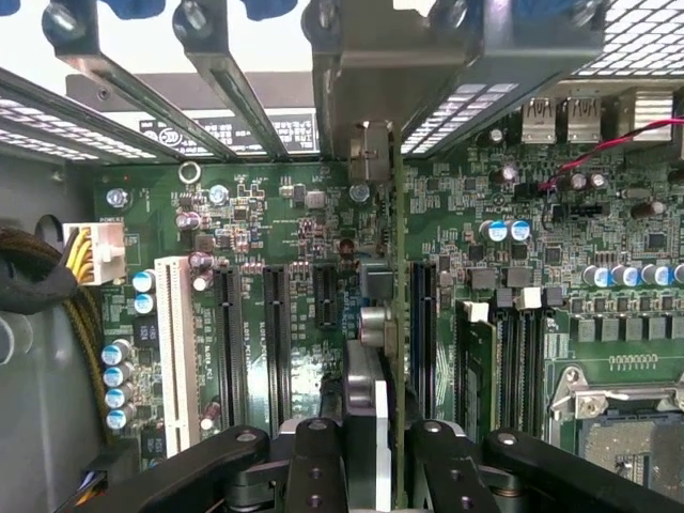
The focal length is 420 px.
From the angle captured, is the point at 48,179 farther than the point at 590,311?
No

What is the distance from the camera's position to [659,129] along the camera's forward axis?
14.9 centimetres

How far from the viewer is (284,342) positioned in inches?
6.99

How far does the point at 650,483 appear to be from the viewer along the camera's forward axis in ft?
0.614

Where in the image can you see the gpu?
(376, 354)

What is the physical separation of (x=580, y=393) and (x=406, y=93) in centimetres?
15.8

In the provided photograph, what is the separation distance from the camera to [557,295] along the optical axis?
16.4cm

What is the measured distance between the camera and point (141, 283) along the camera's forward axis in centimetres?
16.8

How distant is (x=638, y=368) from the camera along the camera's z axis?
184 mm

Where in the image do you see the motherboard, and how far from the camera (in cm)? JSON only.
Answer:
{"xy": [322, 246], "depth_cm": 17.6}

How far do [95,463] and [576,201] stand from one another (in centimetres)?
22.3

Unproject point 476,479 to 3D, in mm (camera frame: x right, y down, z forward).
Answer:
(26, 42, 81)

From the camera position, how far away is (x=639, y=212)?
17.4 centimetres

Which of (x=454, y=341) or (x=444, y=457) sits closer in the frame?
(x=444, y=457)

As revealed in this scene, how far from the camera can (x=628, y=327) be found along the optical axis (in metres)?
0.177

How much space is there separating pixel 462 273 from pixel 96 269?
0.468 ft

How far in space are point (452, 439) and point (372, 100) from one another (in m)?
0.081

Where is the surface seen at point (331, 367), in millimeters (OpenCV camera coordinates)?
(-4, 45, 180)

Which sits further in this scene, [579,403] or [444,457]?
[579,403]
